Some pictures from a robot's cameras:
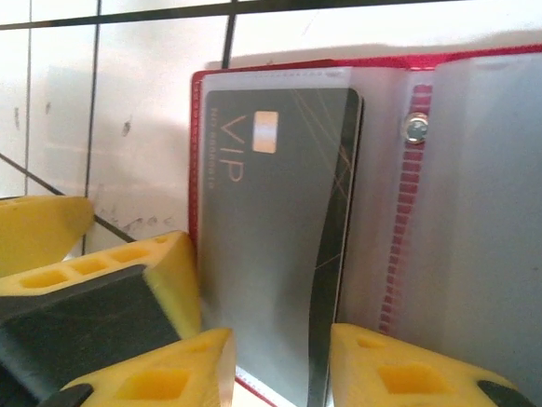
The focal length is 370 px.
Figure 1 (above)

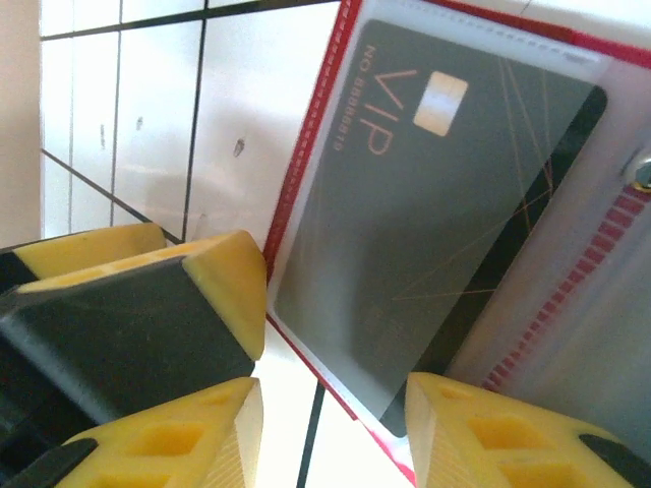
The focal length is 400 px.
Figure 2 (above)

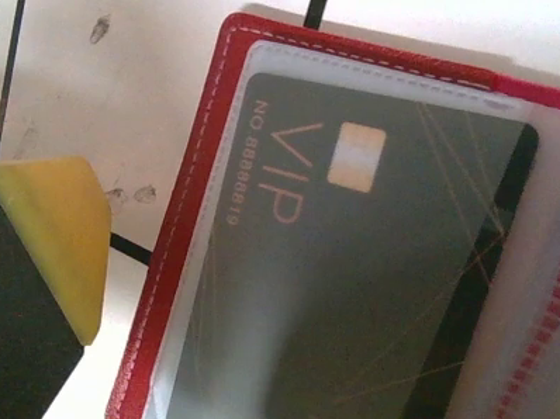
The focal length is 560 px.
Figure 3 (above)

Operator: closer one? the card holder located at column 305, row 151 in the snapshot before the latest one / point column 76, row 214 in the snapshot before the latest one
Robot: Should be the card holder located at column 305, row 151 in the snapshot before the latest one.
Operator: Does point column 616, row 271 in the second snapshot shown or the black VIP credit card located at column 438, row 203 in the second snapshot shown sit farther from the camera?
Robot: The black VIP credit card located at column 438, row 203 in the second snapshot shown is deeper.
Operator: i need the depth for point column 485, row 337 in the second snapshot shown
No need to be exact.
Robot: Roughly 8 centimeters.
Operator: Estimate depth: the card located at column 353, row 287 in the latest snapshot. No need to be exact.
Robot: Approximately 10 centimeters.
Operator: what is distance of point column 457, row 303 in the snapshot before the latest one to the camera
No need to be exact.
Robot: Depth: 9 centimeters.
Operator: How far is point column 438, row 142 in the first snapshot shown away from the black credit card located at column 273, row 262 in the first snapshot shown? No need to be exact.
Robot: 5 centimeters or so.
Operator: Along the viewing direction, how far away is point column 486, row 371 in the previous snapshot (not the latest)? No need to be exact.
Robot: Roughly 8 centimeters.
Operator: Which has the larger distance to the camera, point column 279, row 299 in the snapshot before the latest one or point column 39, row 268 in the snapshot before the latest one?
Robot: That would be point column 39, row 268 in the snapshot before the latest one.
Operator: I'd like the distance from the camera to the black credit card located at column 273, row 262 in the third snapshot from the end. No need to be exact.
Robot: 10 centimeters, roughly.
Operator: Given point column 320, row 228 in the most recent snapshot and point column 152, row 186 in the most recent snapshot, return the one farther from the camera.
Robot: Point column 152, row 186 in the most recent snapshot sits farther back.
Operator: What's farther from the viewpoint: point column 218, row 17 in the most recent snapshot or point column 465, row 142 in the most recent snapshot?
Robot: point column 218, row 17 in the most recent snapshot
